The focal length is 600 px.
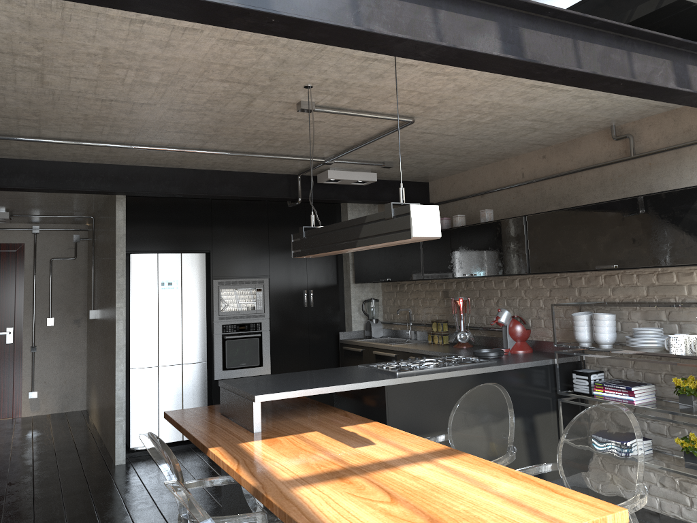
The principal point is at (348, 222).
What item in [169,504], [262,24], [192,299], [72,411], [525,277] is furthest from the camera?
[72,411]

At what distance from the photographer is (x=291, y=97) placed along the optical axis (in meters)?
3.17

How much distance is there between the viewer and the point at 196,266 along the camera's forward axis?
19.5 ft

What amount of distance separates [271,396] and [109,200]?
3.60 metres

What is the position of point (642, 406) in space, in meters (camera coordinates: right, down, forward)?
(1.72, 1.08, 3.52)

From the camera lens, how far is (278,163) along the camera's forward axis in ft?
15.7

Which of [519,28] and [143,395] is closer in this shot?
[519,28]

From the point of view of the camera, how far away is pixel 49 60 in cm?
257

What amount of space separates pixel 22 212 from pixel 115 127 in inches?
162

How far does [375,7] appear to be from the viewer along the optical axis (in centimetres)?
198

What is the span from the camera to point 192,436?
3.14m

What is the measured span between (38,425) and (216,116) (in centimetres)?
553

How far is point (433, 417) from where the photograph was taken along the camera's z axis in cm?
364

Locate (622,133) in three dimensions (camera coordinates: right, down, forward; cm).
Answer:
(183, -59, 402)

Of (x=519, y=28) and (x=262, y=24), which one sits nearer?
(x=262, y=24)

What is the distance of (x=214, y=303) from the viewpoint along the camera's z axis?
5988 millimetres

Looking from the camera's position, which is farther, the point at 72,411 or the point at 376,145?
the point at 72,411

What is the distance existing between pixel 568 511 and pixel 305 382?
188 cm

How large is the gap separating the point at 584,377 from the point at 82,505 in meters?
3.60

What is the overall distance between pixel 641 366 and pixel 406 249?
7.62 feet

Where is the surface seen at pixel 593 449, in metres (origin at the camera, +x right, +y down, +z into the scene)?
(1.01, 0.93, 2.47)

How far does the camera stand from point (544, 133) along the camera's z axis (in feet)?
13.7

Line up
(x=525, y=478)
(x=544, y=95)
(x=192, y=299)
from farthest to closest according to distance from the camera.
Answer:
(x=192, y=299) > (x=544, y=95) > (x=525, y=478)
